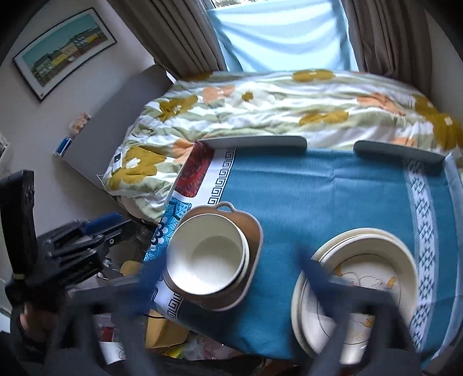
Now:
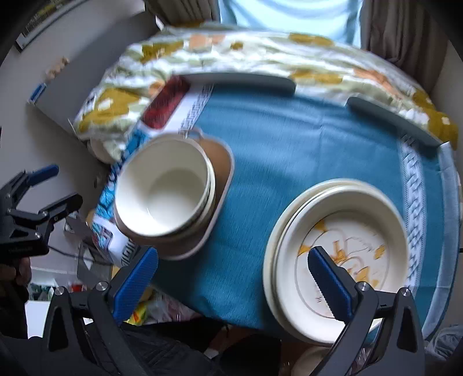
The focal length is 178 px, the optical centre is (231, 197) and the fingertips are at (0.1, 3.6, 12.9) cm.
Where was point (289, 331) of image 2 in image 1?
[313, 357]
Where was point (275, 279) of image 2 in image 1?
[300, 319]
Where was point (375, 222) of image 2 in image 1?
[385, 259]
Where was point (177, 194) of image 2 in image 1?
[216, 257]
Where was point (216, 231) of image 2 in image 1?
[251, 285]
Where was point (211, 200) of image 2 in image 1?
[247, 264]
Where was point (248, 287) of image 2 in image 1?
[280, 327]
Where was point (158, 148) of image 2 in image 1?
[197, 220]
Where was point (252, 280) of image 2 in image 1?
[282, 321]
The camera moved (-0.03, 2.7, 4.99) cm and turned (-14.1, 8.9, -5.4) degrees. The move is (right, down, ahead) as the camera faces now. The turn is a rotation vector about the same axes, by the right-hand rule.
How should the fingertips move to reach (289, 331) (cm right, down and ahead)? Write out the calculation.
Match in image 1: (313, 357)
Lens distortion: too large to triangulate
Depth ≈ 14.2 cm
Right of the camera ≈ 6.2 cm
Down from the camera ≈ 14.3 cm
From the fingertips = (right, down, depth) - fingertips = (6.2, 14.3, 14.2) - (0.1, 3.6, 12.9) = (6.1, 10.7, 1.3) cm
Between the fingers? no
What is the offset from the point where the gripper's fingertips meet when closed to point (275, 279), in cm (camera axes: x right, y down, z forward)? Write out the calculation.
Match in image 1: (300, 319)
Lens distortion: too large to triangulate
Depth ≈ 15.8 cm
Right of the camera ≈ 4.3 cm
Down from the camera ≈ 8.1 cm
From the fingertips = (right, down, depth) - fingertips = (4.3, 8.1, 15.8) - (0.1, 3.6, 12.9) = (4.2, 4.5, 2.9) cm
Between the fingers? no
